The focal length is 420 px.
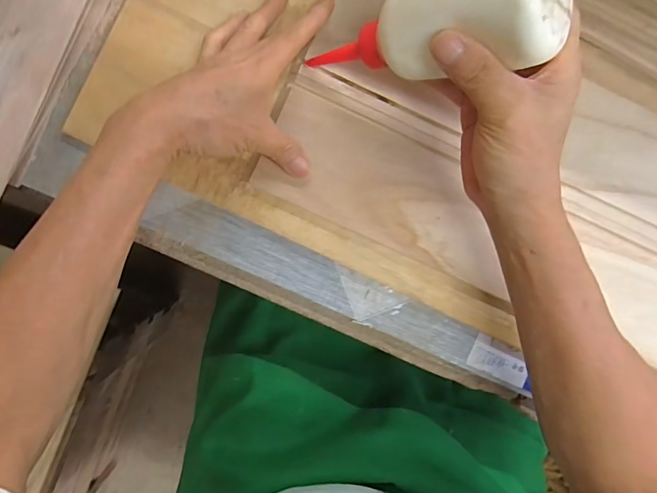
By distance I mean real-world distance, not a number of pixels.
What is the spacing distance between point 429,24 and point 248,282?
0.231m

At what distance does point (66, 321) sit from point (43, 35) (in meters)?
0.206

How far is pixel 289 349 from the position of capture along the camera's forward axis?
1.422 ft

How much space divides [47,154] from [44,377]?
0.621 feet

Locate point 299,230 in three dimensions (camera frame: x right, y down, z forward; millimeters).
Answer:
(-24, -13, 336)

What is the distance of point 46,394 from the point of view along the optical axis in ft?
0.781

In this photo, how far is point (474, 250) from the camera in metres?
0.344

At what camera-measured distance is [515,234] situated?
10.26 inches

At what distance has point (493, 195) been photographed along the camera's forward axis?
9.98 inches

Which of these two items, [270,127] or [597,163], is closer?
[270,127]

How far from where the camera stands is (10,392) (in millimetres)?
222

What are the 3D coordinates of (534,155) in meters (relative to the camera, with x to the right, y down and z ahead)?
(0.113, -0.050, 0.233)

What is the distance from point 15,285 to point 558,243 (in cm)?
31.1

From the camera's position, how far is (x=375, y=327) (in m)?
0.353

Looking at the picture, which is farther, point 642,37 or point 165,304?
point 165,304

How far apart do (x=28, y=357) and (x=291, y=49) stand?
25.2 centimetres

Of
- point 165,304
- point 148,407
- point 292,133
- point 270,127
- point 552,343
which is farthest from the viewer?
point 148,407

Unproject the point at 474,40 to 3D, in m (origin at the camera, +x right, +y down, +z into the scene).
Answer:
(0.077, -0.109, 0.221)

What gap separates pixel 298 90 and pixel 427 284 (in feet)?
0.610

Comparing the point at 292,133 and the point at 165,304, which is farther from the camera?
the point at 165,304

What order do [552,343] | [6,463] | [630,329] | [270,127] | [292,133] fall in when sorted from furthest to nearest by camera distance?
[630,329]
[292,133]
[270,127]
[552,343]
[6,463]

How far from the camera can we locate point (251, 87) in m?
0.276

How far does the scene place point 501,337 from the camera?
350 millimetres
